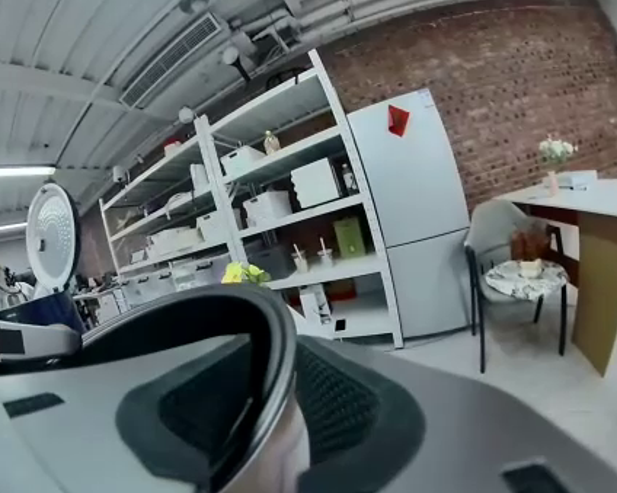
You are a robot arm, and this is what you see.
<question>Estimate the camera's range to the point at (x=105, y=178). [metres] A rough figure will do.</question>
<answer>Roughly 2.8 meters</answer>
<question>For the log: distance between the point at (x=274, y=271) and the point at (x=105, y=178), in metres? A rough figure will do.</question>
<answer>Roughly 3.8 meters</answer>
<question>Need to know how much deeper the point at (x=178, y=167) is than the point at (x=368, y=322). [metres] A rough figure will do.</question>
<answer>Roughly 0.4 meters</answer>
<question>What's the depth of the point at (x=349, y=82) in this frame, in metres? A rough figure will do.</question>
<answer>Roughly 1.6 meters</answer>
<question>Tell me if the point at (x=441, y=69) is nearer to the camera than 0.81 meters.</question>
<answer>Nope</answer>
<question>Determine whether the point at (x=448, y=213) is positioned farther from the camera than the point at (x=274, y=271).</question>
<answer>Nope</answer>
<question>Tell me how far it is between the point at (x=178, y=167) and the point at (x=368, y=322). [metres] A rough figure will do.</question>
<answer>Roughly 2.1 meters</answer>
